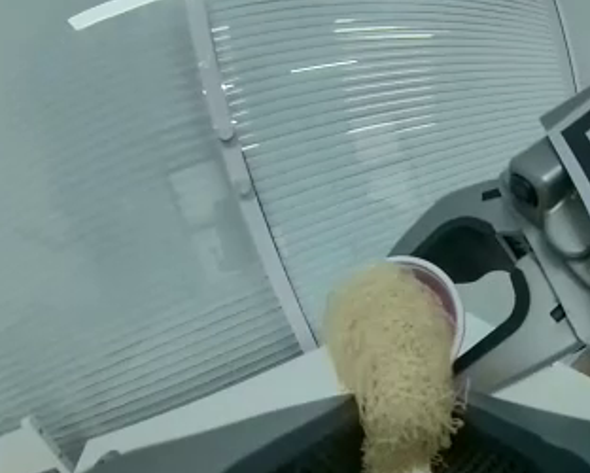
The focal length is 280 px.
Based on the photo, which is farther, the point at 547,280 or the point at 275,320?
the point at 275,320

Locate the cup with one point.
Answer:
(443, 297)

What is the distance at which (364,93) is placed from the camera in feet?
1.74

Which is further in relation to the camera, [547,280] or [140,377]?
[140,377]

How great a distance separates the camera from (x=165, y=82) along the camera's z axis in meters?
0.48

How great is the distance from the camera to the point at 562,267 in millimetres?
79

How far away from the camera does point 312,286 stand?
57.1 cm

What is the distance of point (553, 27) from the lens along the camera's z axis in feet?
1.82

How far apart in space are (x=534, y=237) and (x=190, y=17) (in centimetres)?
61.1

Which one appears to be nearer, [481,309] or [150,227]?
[150,227]

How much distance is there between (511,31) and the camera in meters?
0.54

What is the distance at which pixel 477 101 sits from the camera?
1.837ft

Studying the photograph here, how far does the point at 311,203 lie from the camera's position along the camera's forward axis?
0.55 meters

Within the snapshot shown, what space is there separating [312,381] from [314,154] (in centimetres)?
40.1

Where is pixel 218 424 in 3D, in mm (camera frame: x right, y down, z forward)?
(-138, 293, 423)

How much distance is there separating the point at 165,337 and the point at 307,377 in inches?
11.32

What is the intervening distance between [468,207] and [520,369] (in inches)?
3.54

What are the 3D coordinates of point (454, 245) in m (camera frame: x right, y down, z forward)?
(0.091, 0.005, 0.145)
